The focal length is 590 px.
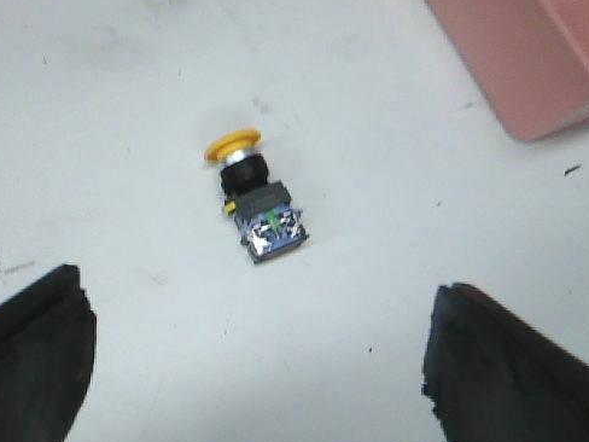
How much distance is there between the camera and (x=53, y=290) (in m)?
0.097

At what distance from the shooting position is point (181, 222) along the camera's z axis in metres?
0.359

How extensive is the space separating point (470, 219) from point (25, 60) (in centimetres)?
30.6

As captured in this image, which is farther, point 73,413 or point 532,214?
point 532,214

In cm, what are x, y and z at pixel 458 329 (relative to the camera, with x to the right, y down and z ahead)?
(2.8, 1.9, 10.5)

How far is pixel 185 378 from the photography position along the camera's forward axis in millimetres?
333

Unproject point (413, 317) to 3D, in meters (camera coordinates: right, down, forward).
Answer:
(0.071, 0.057, 0.364)

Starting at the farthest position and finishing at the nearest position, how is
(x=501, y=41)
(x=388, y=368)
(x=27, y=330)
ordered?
(x=501, y=41) → (x=388, y=368) → (x=27, y=330)

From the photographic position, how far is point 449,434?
11.0cm

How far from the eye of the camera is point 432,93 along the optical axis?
41.5cm

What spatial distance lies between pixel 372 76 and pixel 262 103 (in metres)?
0.081

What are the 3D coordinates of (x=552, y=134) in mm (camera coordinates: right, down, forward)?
(180, -61, 420)

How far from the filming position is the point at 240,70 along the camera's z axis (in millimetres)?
397

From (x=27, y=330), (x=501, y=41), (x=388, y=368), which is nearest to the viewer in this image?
(x=27, y=330)

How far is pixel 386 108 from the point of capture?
40.6 cm

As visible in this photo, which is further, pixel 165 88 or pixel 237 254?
pixel 165 88

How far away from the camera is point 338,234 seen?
373 mm

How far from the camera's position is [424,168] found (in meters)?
0.396

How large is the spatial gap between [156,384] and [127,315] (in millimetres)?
41

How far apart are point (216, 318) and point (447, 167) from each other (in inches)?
7.14

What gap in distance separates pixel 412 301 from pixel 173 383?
0.148 metres

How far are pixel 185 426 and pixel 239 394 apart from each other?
0.033 metres
